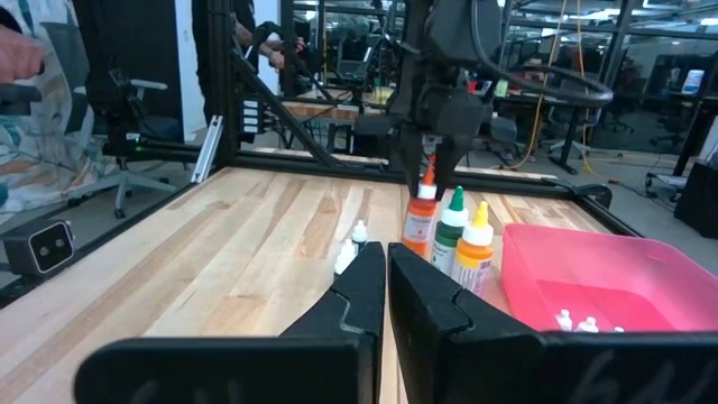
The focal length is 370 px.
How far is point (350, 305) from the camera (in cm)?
6.7
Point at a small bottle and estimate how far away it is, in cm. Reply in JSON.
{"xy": [360, 230], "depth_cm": 45.5}
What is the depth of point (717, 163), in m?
2.73
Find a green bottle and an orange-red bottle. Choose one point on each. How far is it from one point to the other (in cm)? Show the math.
Green bottle: at (454, 214), depth ≈ 38.0 cm
Orange-red bottle: at (422, 203), depth ≈ 43.9 cm
Gap across the image ≈ 2.6 cm
Depth gap = 43.9 - 38.0 = 5.9 cm
Straight-line distance = √(gap across the image² + depth gap²) = √(2.6² + 5.9²) = 6.4 cm
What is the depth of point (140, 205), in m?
2.62
